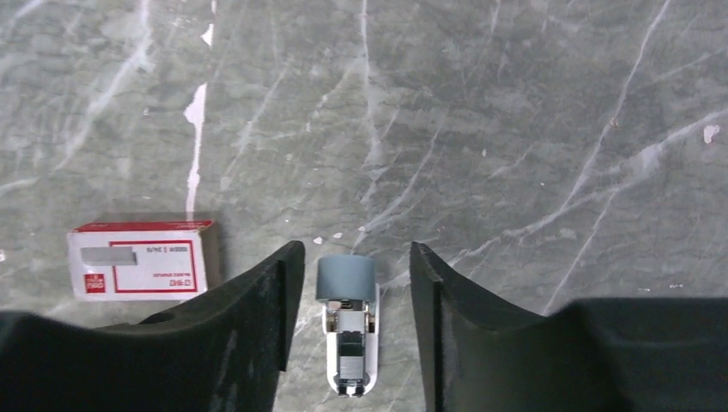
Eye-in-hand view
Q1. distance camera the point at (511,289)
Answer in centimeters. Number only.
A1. 20.1

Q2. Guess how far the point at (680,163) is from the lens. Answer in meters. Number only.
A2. 0.191

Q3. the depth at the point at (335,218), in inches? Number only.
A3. 7.7

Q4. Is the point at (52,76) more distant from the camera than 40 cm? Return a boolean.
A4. false

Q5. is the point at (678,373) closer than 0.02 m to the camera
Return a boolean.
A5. false

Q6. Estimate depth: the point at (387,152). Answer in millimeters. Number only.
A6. 192

